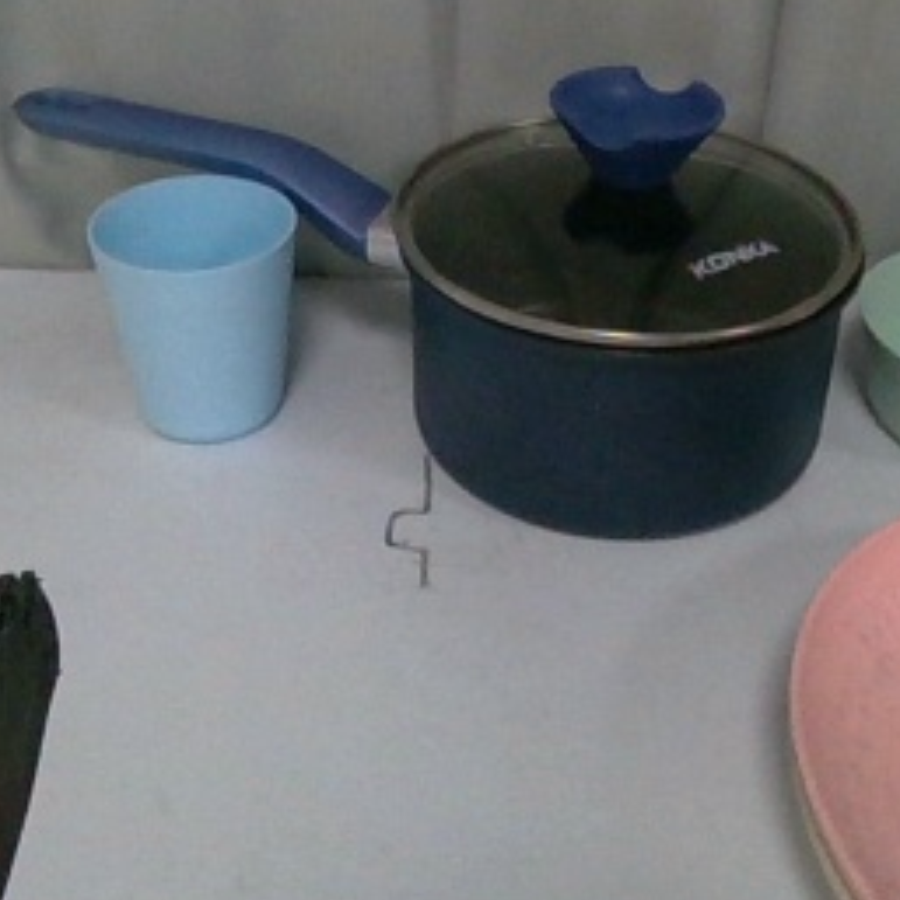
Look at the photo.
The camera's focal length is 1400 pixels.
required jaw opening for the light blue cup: 6 centimetres
